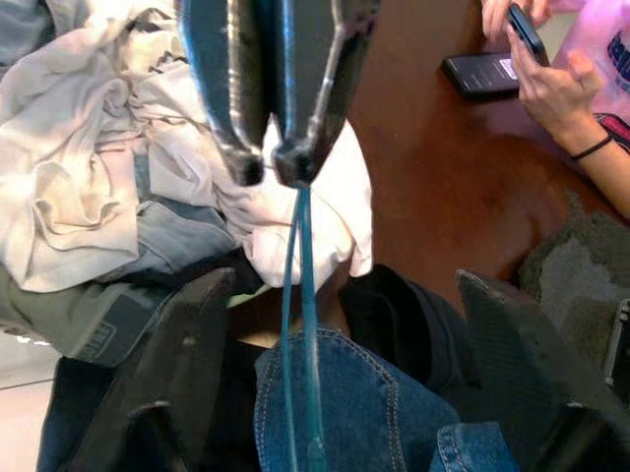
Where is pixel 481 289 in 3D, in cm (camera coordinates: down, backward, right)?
(1.5, -9.4, 4.0)

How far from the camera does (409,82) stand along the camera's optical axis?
55.9cm

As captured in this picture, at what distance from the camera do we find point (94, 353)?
241 millimetres

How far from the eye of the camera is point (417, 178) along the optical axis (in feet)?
1.56

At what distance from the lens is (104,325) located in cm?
23.2

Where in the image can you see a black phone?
(479,74)

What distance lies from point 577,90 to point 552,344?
1.713 ft

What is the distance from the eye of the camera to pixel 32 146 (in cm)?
29.7

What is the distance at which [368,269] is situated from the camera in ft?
0.99

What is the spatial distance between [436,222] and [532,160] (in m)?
0.20

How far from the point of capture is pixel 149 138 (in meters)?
0.34

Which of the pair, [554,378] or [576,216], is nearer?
[554,378]

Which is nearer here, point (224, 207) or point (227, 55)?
point (227, 55)

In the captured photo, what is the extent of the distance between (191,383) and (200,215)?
243mm

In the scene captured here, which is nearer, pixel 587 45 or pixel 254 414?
pixel 254 414

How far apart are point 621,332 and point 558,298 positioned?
0.222ft

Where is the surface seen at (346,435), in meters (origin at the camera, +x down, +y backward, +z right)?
(0.128, -0.243, 0.021)

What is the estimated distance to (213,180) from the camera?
331 millimetres
